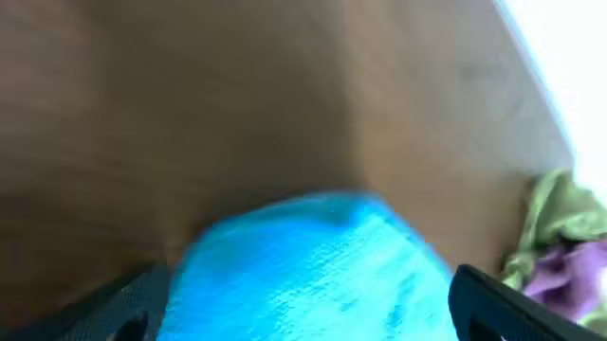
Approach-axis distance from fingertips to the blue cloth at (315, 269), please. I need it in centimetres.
3.6 centimetres
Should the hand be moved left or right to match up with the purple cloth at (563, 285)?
right
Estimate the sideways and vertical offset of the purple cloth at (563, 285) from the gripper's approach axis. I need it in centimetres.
right: 30.5 centimetres and down: 20.9 centimetres
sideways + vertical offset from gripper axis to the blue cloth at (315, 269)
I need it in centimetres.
right: 0.5 centimetres and down: 3.0 centimetres
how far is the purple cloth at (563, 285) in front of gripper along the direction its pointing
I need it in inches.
7.7 inches
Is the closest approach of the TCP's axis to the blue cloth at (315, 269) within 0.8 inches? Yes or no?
no
